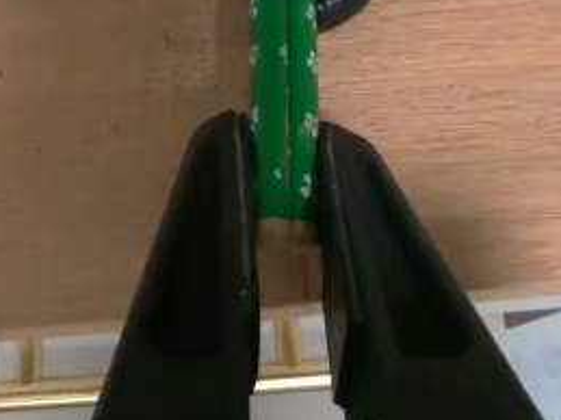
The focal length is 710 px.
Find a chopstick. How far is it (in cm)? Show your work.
Position in the image: (286, 31)
Edge pixels: (252, 8), (315, 6)
Size in pixels = √((315 − 252)² + (8 − 6)²) = 63 px
Actual size ≈ 1.2 cm
Distance = focal length × actual size / size in pixels = 710 × 1.2 / 63 = 13.5 cm
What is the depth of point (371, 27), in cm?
15.5
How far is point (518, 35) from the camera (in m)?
0.152
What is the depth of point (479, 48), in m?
0.152
